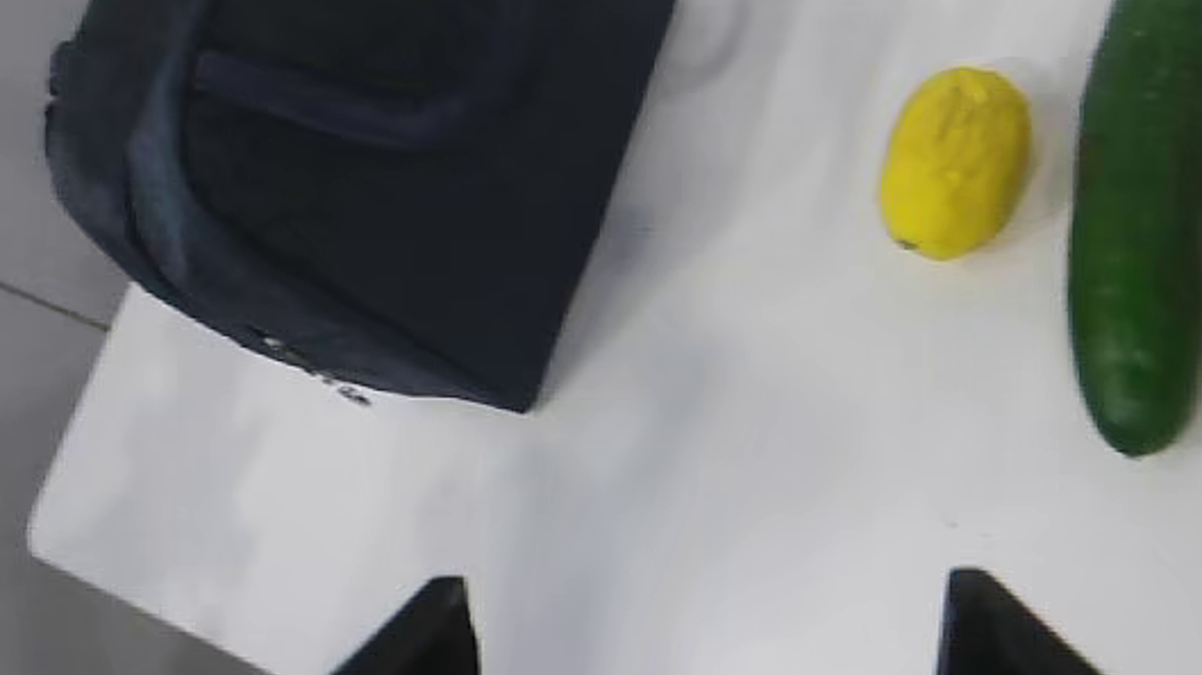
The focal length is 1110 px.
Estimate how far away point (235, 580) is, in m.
0.599
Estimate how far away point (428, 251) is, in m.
0.445
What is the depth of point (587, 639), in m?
0.446
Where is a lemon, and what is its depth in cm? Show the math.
Position in the image: (955, 164)
Endpoints: (929, 258), (983, 68)
Span in the image = √((983 - 929)² + (258 - 68)²) = 198 px
Real span ≈ 6.8 cm
Depth = focal length × real span / span in the image = 1110 × 6.8 / 198 = 38.1 cm
